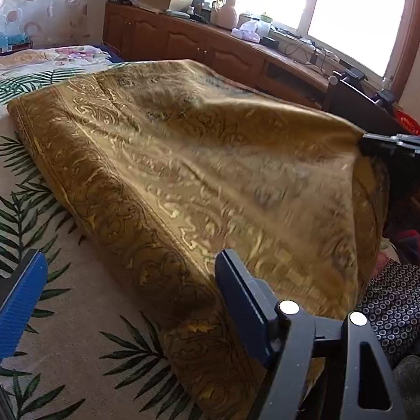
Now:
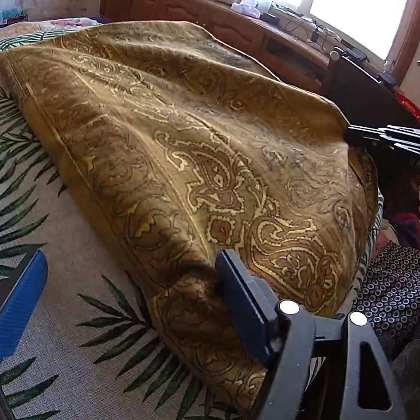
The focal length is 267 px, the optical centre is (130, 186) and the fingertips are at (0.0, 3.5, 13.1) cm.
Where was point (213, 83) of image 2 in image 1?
[212, 119]
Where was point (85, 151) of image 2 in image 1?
[87, 210]
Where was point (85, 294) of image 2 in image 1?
[106, 331]
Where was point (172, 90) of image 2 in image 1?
[170, 137]
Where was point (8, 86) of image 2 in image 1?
[21, 136]
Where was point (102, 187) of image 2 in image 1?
[104, 244]
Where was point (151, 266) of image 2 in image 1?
[160, 306]
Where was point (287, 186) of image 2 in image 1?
[285, 220]
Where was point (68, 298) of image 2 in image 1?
[92, 335]
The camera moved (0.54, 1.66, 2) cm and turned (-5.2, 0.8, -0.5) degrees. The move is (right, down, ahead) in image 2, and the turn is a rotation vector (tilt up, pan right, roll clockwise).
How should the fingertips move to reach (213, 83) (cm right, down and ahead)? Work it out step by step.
Match in image 1: (212, 119)
Lens distortion: too large to triangulate
Depth by eye ≈ 25.0 cm
Right of the camera ≈ 8.6 cm
Down from the camera ≈ -10.7 cm
Offset = (right, down, depth) − fingertips = (8.6, -10.7, 25.0) − (0.0, 3.5, 13.1) = (8.6, -14.2, 11.9) cm
Is that point where the fingertips would close? no
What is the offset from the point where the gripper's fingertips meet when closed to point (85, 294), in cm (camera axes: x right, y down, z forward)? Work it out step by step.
Match in image 1: (106, 331)
Lens distortion: large, but it mostly cancels out here
Without the rotation = (106, 331) rotated by (5.2, -0.8, 0.5) degrees = (102, 301)
Disparity in x = 102 − 85 = 17 px
Pixels from centre = 102 − 130 = -28 px
Depth = (focal length × move right − pixels from centre × move ahead) ÷ disparity = (267 × 0.54 − (-28) × 2) ÷ 17 = (144.18 − (-56)) ÷ 17 = 200.18 ÷ 17 = 11.8 cm
Right of the camera ≈ -2.1 cm
Down from the camera ≈ 5.1 cm
Offset = (right, down, depth) − fingertips = (-2.1, 5.1, 11.8) − (0.0, 3.5, 13.1) = (-2.1, 1.6, -1.3) cm
Is that point where the fingertips would close? maybe
